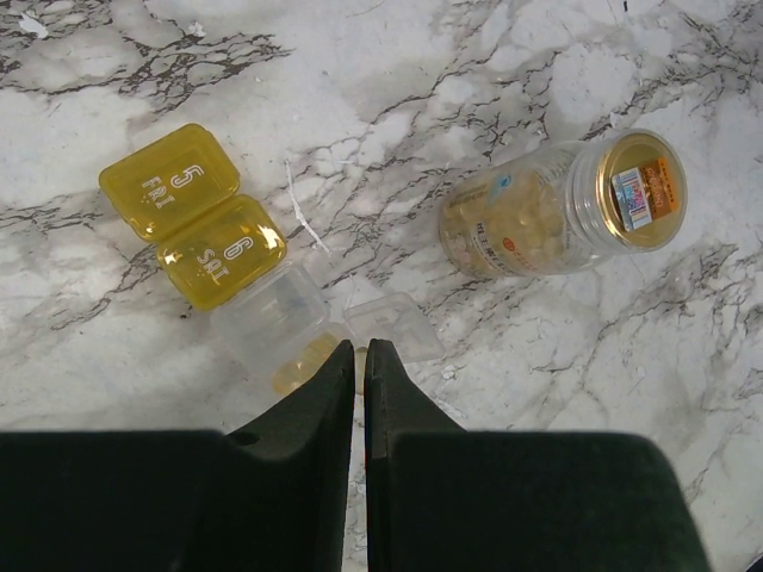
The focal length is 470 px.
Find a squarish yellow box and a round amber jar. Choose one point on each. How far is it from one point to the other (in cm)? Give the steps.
Squarish yellow box: pixel (191, 217), depth ≈ 16.2 cm
Round amber jar: pixel (558, 209), depth ≈ 15.7 cm
Difference in the image plane ≈ 12.6 cm
Depth difference = 16.2 − 15.7 = 0.5 cm
Distance = √(difference in the image plane² + depth difference²) = √(12.6² + 0.5²) = 12.6 cm
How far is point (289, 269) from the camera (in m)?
0.176
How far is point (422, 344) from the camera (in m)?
0.202
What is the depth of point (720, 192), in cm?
30.4
